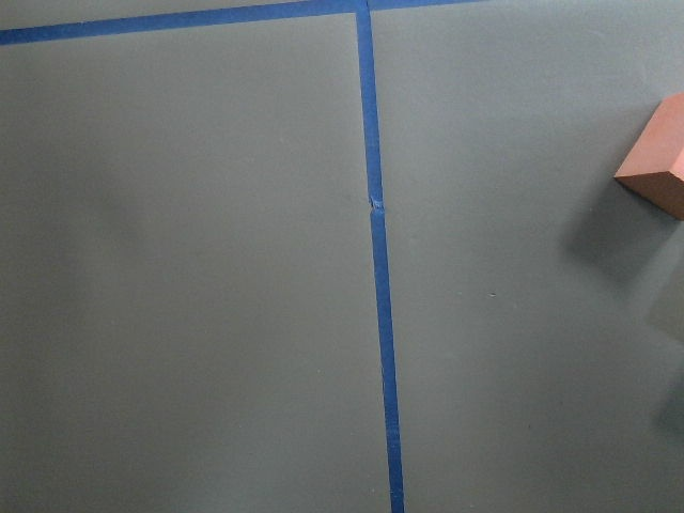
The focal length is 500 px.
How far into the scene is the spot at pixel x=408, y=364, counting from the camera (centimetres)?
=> 35.2 centimetres
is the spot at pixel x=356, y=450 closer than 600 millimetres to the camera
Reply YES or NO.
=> YES
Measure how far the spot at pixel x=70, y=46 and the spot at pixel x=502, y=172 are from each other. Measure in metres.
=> 0.302 metres
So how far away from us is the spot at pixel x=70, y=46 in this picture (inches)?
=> 13.0 inches
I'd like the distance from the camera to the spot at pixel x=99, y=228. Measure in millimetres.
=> 343 millimetres
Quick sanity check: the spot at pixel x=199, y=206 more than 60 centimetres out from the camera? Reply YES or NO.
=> NO
